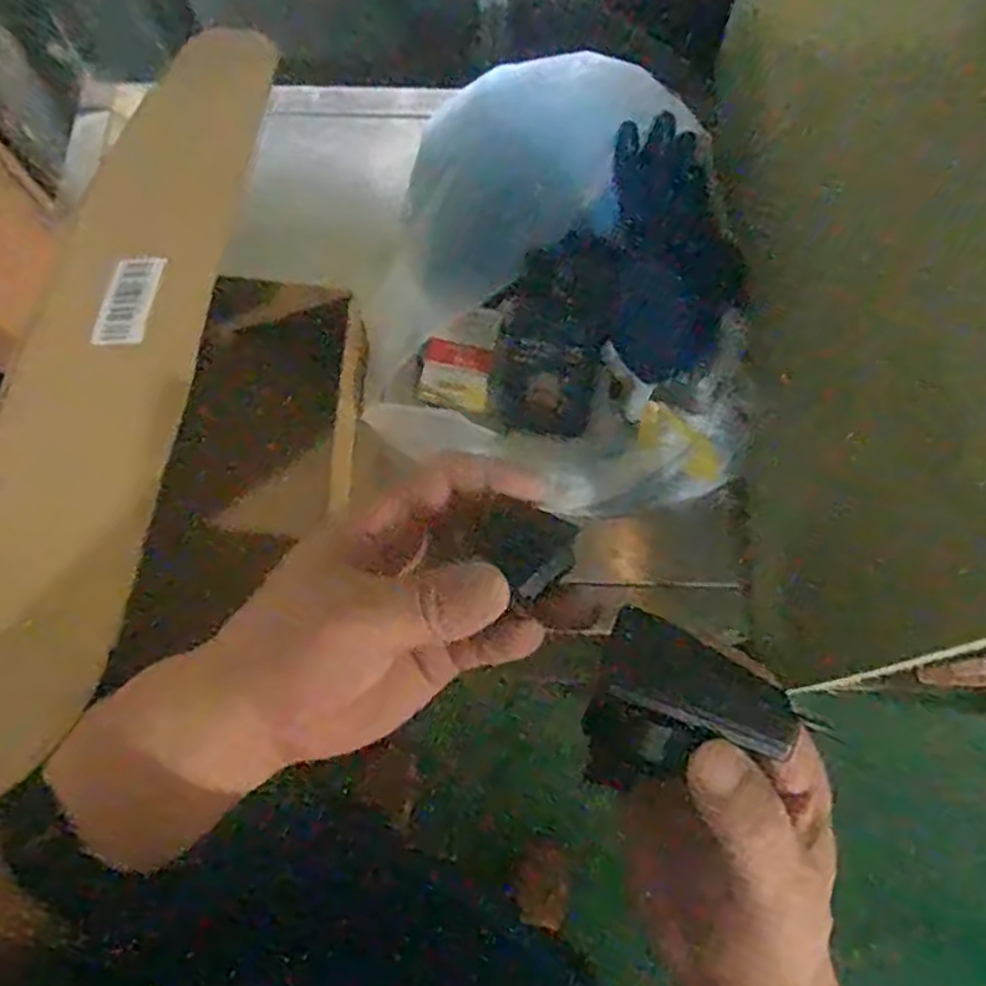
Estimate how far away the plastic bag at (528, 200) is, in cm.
62.8
